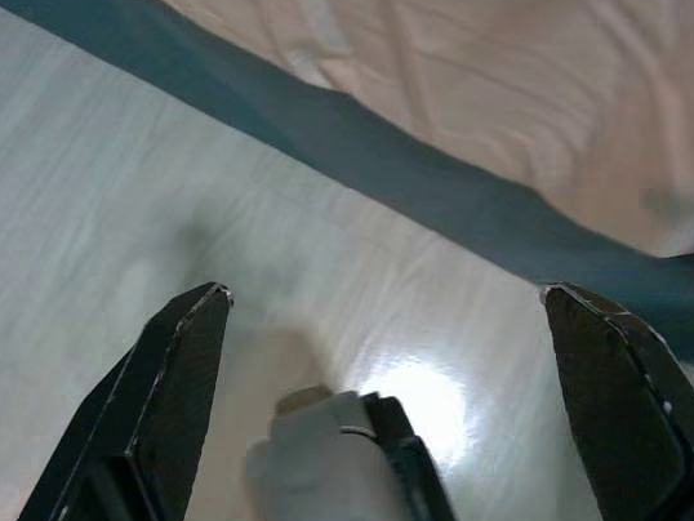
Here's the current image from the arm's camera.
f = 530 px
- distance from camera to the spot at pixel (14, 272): 47.9 cm
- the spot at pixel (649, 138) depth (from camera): 23.1 cm
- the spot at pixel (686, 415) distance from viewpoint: 7.1 cm
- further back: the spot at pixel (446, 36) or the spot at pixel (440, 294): the spot at pixel (440, 294)
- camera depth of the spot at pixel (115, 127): 51.5 cm
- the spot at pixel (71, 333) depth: 46.8 cm
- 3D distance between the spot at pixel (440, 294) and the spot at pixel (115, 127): 35.6 cm
